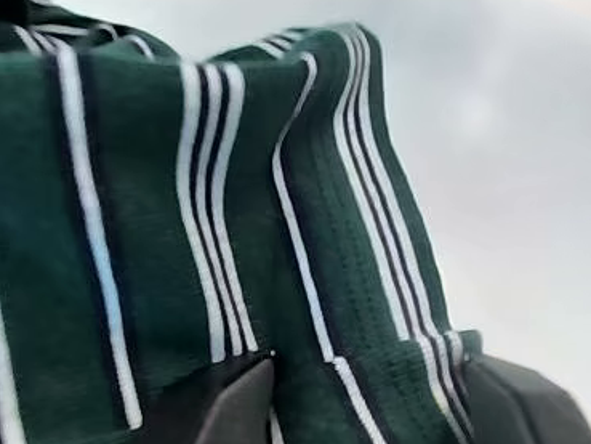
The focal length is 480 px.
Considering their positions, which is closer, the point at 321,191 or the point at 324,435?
the point at 324,435

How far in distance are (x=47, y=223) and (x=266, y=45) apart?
0.207 feet

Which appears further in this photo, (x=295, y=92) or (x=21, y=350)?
(x=295, y=92)

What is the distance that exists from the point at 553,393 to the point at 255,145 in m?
0.07

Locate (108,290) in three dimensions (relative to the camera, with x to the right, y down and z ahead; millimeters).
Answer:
(-32, 12, 86)

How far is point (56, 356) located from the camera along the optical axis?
0.08 m

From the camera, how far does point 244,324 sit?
95 millimetres

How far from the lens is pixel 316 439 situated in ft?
0.28

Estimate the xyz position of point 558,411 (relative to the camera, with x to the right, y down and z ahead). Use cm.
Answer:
(3.8, 2.7, 6.2)

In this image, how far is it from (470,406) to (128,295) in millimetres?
64

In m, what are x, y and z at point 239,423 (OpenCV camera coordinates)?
(-0.009, 0.031, 0.072)

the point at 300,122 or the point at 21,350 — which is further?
the point at 300,122

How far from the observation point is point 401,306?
100 millimetres

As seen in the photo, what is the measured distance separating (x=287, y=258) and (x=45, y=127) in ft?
0.15

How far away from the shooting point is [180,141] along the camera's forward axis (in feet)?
0.31

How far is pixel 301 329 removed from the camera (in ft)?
0.32

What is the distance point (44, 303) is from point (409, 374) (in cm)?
6.5

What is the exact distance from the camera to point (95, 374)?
82 millimetres

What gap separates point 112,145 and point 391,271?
5.8cm

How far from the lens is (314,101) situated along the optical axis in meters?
0.12

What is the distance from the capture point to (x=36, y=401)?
0.255 ft
